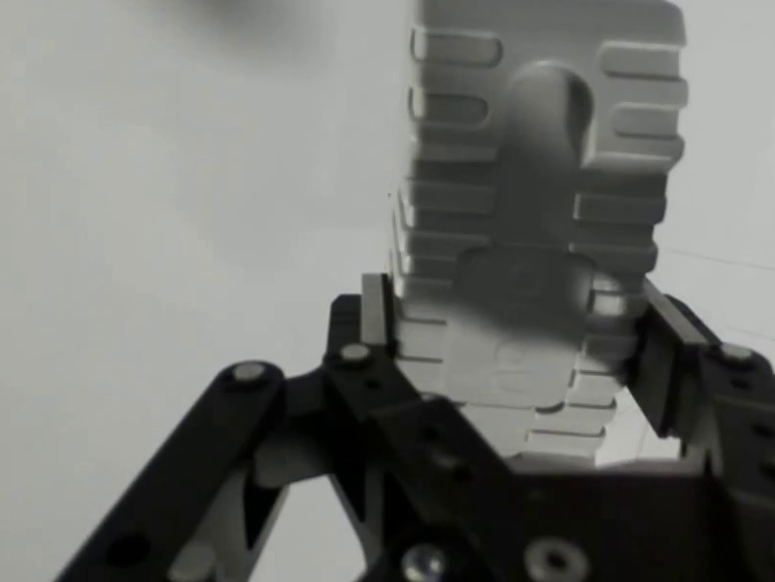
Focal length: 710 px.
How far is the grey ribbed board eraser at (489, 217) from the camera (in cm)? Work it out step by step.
Physical size ≈ 5.4 cm
Edge pixels: (393, 209), (653, 231)
Size in the image = √((653 - 393)² + (231 - 209)²) = 261 px
Distance from the camera = focal length × physical size / size in the image = 710 × 5.4 / 261 = 14.7 cm
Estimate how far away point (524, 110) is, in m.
0.137
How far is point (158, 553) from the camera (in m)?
0.082
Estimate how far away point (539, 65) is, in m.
0.134
